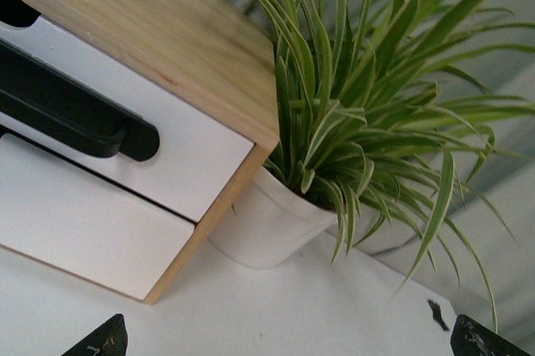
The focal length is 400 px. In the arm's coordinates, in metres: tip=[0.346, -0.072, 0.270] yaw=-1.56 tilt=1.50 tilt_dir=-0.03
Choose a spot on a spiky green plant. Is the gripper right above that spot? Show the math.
Spiky green plant: pixel (378, 91)
Going straight down, the gripper lands: below the image
Gap right in the image: about 0.109 m
Gap up in the image: about 0.318 m
Image right, in the arm's axes = (cos(yaw), sin(yaw)) = (cos(-1.56), sin(-1.56)) = (0.011, -1.000)
Image up, in the arm's axes = (-sin(yaw), cos(yaw)) = (1.000, 0.011)
Move = gap right * image right + gap up * image up = 0.109 * (0.011, -1.000) + 0.318 * (1.000, 0.011) = (0.319, -0.106) m
Goal = tip + move = (0.346, -0.072) + (0.319, -0.106) = (0.665, -0.178) m
Distance to move = sqrt(0.319^2 + (-0.106)^2) = 0.336 m
Lined up (within 0.02 m)? 0.336 >= 0.02, so no
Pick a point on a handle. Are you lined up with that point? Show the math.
Handle: pixel (29, 91)
Going straight down, the gripper lands: below the image
Gap right in the image: about -0.119 m
Gap up in the image: about 0.153 m
Image right, in the arm's axes = (cos(yaw), sin(yaw)) = (cos(-1.56), sin(-1.56)) = (0.011, -1.000)
Image up, in the arm's axes = (-sin(yaw), cos(yaw)) = (1.000, 0.011)
Move = gap right * image right + gap up * image up = -0.119 * (0.011, -1.000) + 0.153 * (1.000, 0.011) = (0.152, 0.121) m
Goal = tip + move = (0.346, -0.072) + (0.152, 0.121) = (0.498, 0.049) m
Distance to move = sqrt(0.152^2 + 0.121^2) = 0.194 m
Lined up (within 0.02 m)? 0.194 >= 0.02, so no
